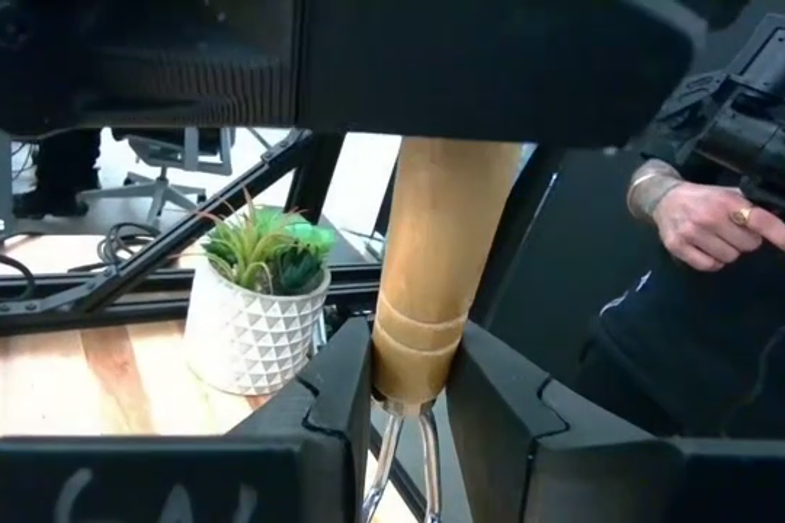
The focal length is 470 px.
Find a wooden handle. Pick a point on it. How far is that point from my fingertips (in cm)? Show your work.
Where the fingertips would meet: at (405, 348), depth ≈ 11.0 cm
Wooden handle: at (454, 179), depth ≈ 6.9 cm
Ahead = object depth - fingertip depth = 6.9 - 11.0 = -4.1 cm
Right of the fingertips ≈ 0.3 cm
Down from the fingertips ≈ -3.2 cm
Total distance = sqrt(ahead^2 + right^2 + down^2) = sqrt((-4.1)^2 + 0.3^2 + (-3.2)^2) = 5.2 cm
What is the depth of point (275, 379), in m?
0.49
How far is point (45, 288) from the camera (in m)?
0.49
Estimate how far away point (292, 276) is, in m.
0.45
